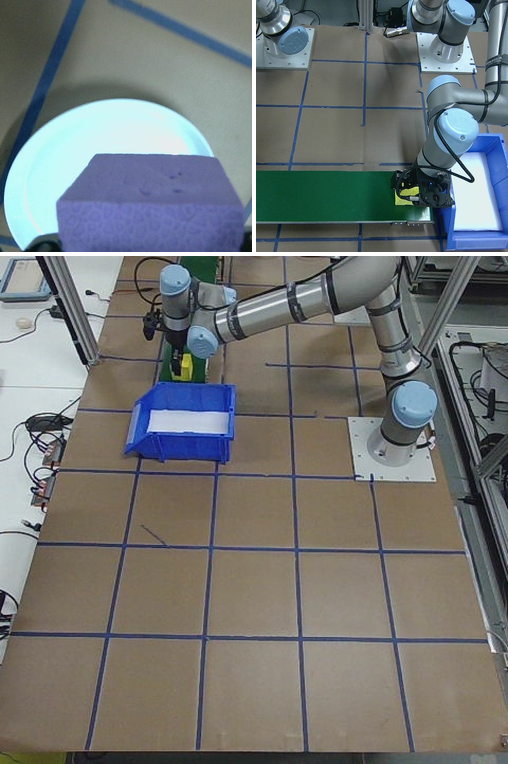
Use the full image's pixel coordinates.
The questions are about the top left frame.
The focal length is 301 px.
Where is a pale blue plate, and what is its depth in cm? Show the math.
Position in the image: (69, 161)
Opposite edges: (4, 199), (179, 114)
Span in the image = sqrt((179 - 4)**2 + (199 - 114)**2) = 195 px
Actual span ~ 17.6 cm
Distance = focal length * actual span / span in the image = 301 * 17.6 / 195 = 27.2 cm
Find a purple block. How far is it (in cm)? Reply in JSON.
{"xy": [150, 209], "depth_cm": 10.7}
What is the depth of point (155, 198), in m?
0.110
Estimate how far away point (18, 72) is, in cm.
25.8
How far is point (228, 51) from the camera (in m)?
0.284
